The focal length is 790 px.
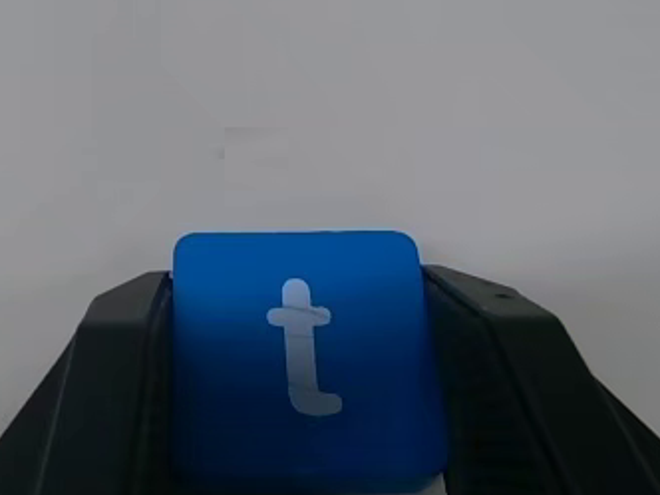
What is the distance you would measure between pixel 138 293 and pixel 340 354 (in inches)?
0.93

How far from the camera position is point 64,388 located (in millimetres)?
68

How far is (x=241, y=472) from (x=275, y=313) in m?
0.02

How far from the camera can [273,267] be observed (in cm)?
9.3

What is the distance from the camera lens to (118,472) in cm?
6.1

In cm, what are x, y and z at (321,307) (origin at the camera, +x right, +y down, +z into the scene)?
(-0.1, 0.7, 9.1)

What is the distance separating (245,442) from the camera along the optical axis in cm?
8.5

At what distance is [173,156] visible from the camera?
0.11 m

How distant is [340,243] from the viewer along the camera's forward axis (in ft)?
0.31

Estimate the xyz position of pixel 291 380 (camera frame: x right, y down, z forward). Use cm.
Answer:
(-0.4, 1.5, 8.7)

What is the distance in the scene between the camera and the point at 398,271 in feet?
0.31

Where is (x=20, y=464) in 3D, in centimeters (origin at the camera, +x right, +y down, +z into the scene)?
(-2.6, 1.8, 6.3)

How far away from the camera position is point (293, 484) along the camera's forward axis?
85 mm

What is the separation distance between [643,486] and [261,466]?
3.7cm

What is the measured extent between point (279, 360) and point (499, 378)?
0.99 inches

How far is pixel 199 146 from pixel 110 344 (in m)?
0.05

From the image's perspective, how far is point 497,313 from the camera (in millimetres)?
80

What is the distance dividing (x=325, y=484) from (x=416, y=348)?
0.71 inches
